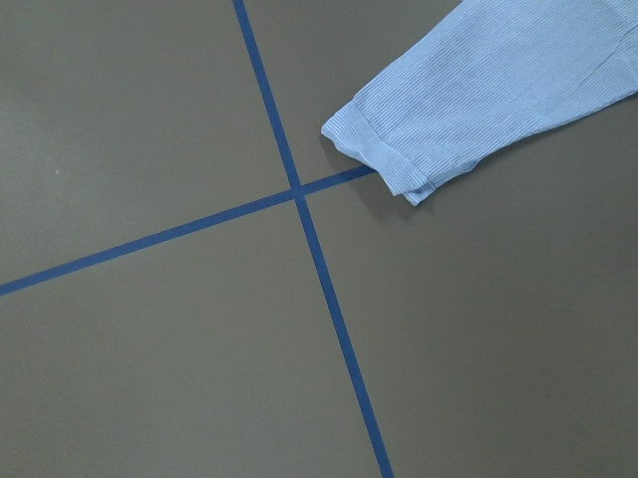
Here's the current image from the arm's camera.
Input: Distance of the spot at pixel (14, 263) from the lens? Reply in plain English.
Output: The distance from the camera to the spot at pixel (14, 263) is 44.2cm.
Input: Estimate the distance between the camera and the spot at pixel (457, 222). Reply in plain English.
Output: The camera is separated from the spot at pixel (457, 222) by 42.0cm.
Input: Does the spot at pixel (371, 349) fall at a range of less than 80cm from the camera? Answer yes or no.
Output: Yes
